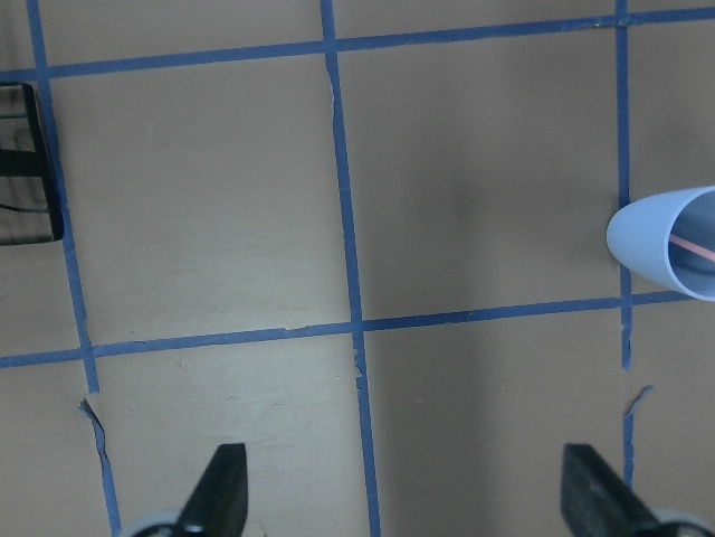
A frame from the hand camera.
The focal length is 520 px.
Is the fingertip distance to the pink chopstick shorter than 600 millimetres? yes
